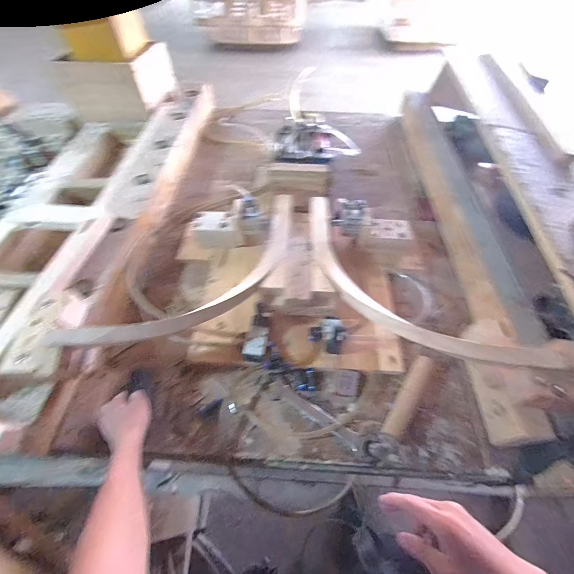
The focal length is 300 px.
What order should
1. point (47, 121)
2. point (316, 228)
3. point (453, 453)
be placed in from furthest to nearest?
point (47, 121) → point (316, 228) → point (453, 453)

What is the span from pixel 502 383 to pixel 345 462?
0.319 meters

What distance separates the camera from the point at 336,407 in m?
0.600

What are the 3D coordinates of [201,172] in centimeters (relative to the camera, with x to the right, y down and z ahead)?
(-30.1, -40.5, 104.4)

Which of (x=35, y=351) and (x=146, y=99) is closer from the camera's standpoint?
(x=35, y=351)

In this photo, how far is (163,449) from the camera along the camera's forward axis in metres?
0.549

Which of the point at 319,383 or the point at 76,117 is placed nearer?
the point at 319,383

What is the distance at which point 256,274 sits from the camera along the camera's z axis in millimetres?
678

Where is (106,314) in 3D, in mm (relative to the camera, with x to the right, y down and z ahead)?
(-393, 59, 642)

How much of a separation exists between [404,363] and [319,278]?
0.261 metres

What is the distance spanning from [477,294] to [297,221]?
475 millimetres

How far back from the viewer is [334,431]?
57.1 cm

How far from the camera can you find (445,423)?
58.4 centimetres

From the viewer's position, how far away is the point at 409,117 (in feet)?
4.069

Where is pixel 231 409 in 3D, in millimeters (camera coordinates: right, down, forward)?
(-111, 243, 588)

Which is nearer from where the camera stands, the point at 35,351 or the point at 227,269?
the point at 35,351

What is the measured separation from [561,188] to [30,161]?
163.1 cm

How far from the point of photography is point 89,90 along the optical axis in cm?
108.8

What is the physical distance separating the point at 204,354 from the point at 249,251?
301 millimetres

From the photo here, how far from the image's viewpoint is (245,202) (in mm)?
755

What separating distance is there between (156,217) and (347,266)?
0.569 m

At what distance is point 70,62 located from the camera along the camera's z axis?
1018 mm

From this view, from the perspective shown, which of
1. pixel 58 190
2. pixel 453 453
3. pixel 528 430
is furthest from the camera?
pixel 58 190
